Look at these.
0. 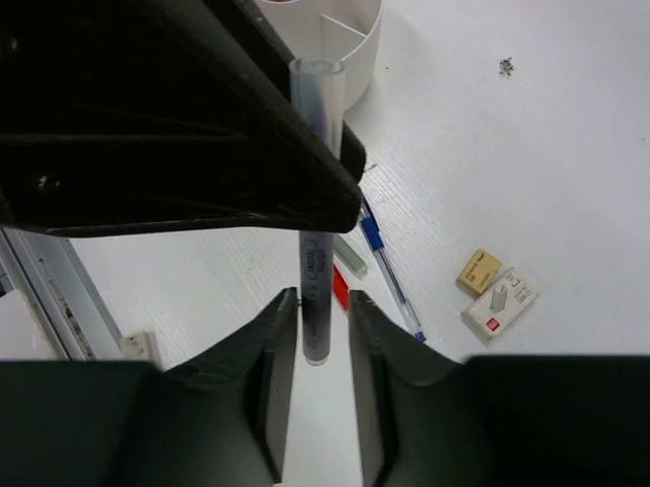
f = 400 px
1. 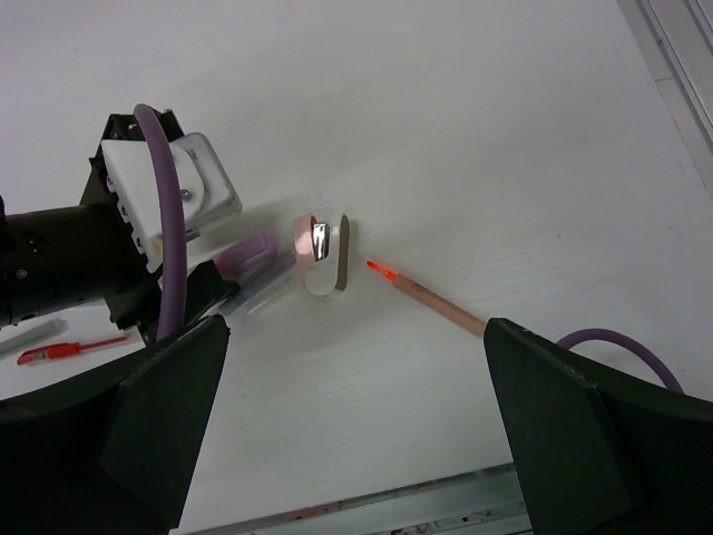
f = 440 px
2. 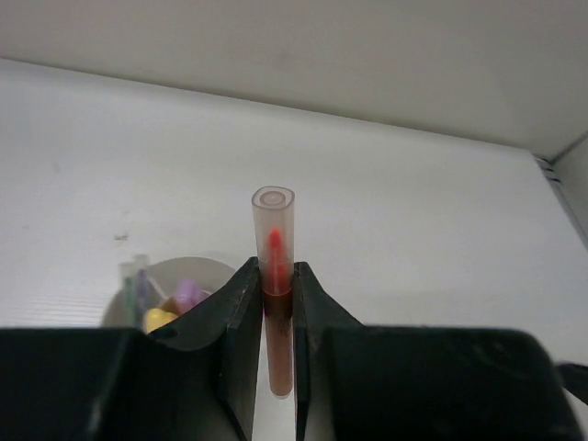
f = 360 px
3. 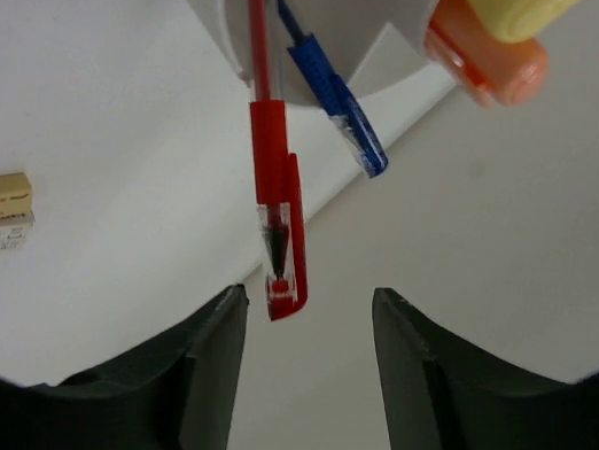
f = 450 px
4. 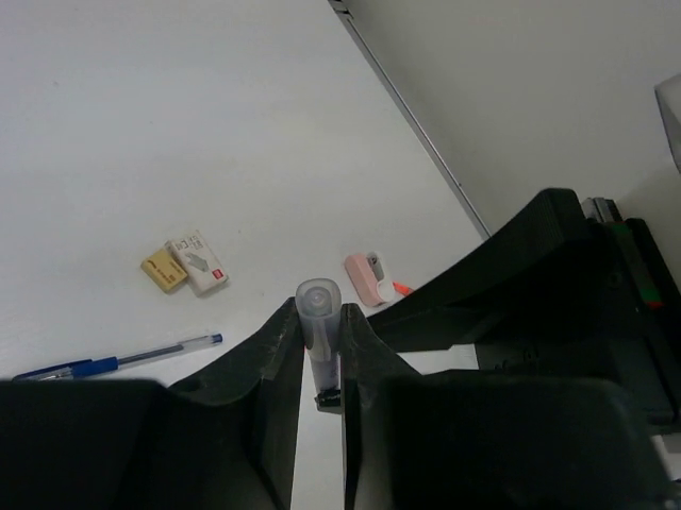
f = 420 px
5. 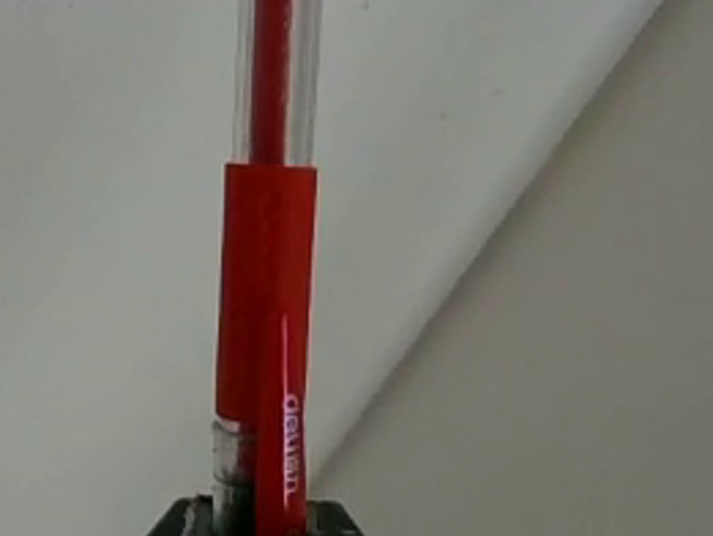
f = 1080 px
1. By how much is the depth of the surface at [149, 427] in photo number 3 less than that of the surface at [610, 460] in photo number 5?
0.556 m
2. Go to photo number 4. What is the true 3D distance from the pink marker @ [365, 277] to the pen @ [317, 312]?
0.334 m
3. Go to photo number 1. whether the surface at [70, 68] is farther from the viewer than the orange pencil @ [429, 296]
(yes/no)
Yes
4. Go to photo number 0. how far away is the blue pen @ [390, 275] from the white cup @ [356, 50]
0.176 m
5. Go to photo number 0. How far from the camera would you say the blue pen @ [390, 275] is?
0.333 m
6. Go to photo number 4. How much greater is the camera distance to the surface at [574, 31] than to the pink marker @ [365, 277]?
0.133 m
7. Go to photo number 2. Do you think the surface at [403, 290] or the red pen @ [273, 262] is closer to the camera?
The red pen @ [273, 262]
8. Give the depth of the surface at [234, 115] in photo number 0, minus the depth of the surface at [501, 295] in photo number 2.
-0.470 m
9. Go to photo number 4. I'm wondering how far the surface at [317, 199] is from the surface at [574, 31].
0.454 m
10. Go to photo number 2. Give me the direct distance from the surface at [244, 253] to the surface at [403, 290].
0.231 m
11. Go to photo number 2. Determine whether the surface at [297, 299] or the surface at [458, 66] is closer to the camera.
The surface at [297, 299]
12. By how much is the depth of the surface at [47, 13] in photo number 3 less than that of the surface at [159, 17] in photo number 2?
0.315 m
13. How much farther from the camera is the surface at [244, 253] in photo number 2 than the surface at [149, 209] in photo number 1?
0.267 m
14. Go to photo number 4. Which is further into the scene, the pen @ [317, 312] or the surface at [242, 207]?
The surface at [242, 207]
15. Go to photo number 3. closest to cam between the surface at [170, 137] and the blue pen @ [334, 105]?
The blue pen @ [334, 105]
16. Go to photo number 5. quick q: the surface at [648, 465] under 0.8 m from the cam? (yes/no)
Yes
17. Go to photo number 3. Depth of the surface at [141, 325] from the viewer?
0.611 m
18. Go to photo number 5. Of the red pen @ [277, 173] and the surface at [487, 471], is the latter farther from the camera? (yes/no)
Yes
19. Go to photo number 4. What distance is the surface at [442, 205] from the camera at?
0.636 m
